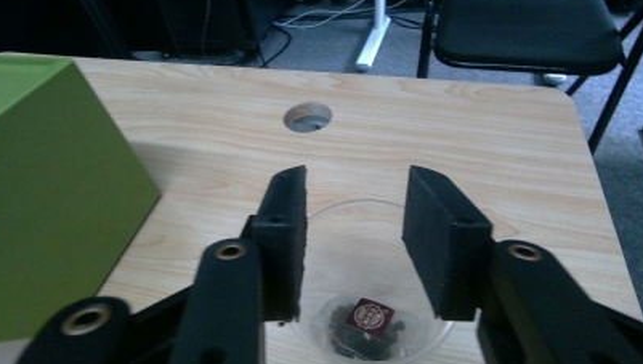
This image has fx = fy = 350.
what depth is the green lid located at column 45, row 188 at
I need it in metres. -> 0.199 m
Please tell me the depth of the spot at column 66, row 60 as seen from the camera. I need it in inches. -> 8.2 in
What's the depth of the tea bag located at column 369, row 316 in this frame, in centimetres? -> 18.2 cm
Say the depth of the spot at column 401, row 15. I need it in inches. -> 71.3 in
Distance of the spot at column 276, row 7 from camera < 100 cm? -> No
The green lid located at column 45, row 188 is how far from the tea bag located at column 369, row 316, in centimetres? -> 19.6 cm
